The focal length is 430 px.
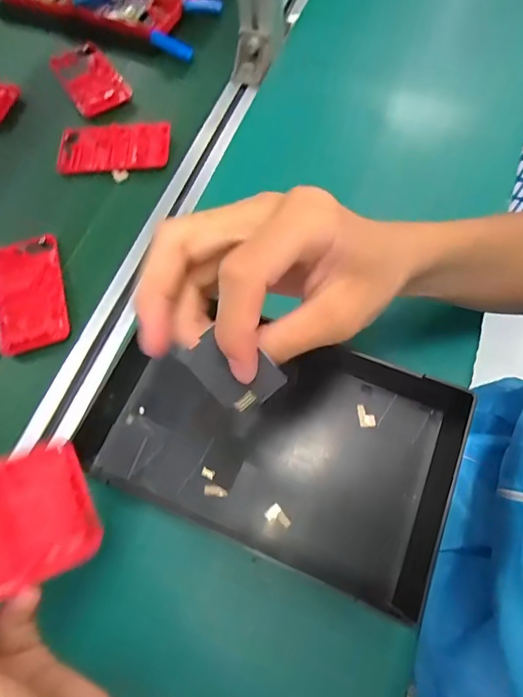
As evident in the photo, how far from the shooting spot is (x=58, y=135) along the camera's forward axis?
0.492 metres

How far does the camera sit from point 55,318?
39.5 centimetres

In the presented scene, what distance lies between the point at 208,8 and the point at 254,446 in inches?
22.06

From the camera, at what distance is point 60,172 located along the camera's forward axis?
1.534 feet

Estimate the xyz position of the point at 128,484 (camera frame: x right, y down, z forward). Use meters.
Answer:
(-0.103, 0.105, 0.330)

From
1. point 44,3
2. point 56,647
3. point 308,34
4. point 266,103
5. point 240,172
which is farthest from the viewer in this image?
point 240,172

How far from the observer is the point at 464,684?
0.342 metres

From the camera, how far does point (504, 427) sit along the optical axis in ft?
1.329

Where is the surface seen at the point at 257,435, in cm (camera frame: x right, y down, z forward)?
(-0.3, 7.2, 35.4)

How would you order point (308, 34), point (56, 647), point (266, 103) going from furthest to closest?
1. point (266, 103)
2. point (308, 34)
3. point (56, 647)

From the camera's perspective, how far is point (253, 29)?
493mm

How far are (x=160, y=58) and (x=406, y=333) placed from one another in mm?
454

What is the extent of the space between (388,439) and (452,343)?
0.108 meters

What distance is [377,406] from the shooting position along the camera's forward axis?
35.8 cm

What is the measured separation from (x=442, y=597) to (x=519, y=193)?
1.094m

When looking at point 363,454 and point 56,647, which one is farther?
point 363,454

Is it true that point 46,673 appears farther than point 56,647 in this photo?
No

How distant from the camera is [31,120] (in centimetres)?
50.7

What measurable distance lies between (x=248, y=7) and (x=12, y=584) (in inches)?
22.27

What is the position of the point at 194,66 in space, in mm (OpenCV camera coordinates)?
(-79, -335, 512)

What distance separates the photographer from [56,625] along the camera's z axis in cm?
27.3

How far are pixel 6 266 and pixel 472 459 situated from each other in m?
0.472

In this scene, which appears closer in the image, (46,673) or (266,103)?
(46,673)
